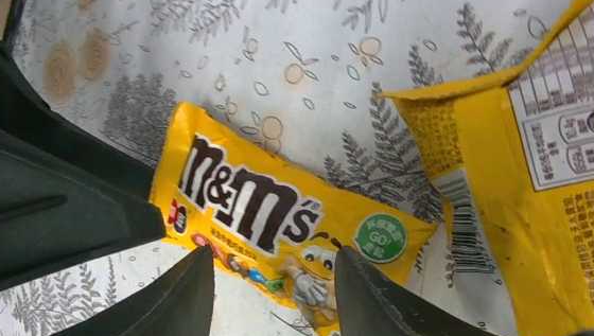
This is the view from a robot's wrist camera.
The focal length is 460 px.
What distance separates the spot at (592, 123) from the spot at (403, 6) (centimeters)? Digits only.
7.7

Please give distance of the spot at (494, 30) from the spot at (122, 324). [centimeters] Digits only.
13.5

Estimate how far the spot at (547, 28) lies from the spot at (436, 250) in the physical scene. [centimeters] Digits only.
7.5

